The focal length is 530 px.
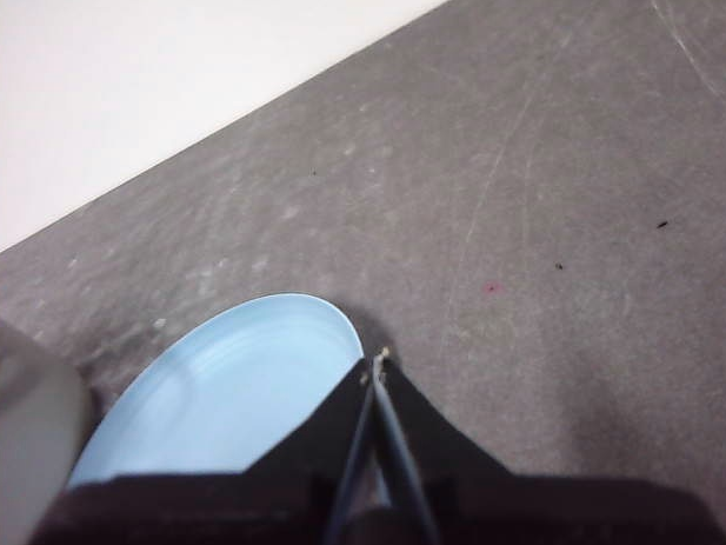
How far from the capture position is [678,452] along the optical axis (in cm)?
19.0

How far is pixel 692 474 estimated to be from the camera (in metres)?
0.183

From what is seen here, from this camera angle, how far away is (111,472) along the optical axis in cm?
32.4

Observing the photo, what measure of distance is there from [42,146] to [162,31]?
266 millimetres

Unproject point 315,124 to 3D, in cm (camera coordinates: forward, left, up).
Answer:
(59.8, 5.3, 16.7)

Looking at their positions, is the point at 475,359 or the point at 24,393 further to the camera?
the point at 24,393

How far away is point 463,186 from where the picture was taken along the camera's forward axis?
0.371 metres

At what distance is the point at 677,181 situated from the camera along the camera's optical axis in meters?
0.276

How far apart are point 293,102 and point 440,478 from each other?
67.7 cm

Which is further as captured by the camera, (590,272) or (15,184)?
(15,184)

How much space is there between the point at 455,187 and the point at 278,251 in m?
0.156

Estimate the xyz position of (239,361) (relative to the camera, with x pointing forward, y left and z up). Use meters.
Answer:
(0.352, 0.081, -0.059)

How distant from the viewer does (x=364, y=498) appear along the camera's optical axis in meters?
0.106

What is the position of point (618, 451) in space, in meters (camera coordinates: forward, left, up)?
(0.201, -0.097, -0.068)

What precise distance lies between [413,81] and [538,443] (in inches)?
16.57

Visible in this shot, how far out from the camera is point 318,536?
0.064 metres

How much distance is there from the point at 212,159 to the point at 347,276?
1.321ft

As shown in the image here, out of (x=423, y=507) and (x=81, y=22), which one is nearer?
(x=423, y=507)

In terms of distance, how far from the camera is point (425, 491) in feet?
0.241

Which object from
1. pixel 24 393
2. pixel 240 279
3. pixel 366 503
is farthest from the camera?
pixel 240 279

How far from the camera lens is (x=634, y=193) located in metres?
0.285

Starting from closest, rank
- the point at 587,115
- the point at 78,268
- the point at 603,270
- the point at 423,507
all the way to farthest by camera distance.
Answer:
the point at 423,507 < the point at 603,270 < the point at 587,115 < the point at 78,268

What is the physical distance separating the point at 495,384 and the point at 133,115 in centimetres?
70.6
